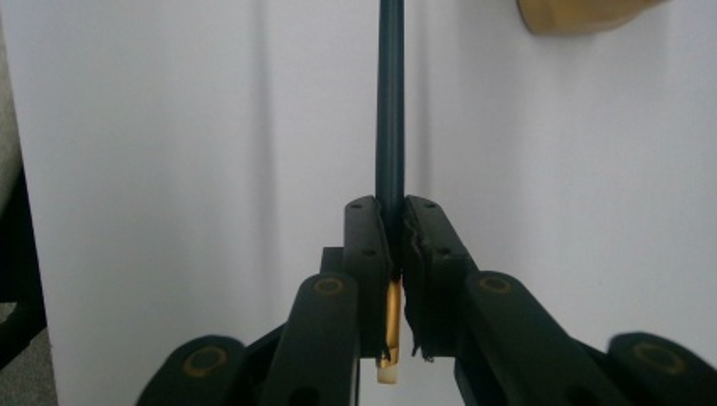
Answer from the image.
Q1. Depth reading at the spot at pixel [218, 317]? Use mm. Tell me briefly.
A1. Roughly 209 mm from the viewpoint.

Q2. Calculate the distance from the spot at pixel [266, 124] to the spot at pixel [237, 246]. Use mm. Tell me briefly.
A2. Estimated: 69 mm.

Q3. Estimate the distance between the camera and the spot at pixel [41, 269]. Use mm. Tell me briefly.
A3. 195 mm or so.

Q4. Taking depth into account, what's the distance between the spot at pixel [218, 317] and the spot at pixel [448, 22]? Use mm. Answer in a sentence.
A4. It comes to 211 mm.

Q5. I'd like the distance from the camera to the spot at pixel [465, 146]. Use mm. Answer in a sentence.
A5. It's about 213 mm away.

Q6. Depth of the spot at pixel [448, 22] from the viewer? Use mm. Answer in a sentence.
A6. The depth is 204 mm.

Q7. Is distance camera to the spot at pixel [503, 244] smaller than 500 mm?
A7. Yes

